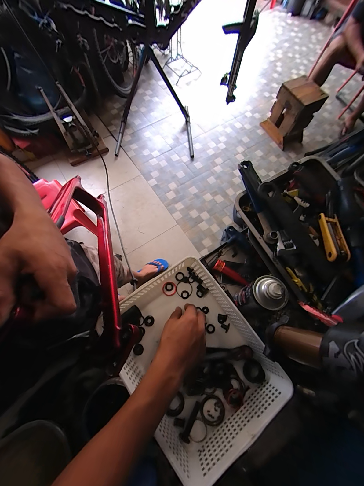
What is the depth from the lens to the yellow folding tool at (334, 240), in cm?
42.5
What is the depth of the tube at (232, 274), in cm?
47.3
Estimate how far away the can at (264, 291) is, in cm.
37.5
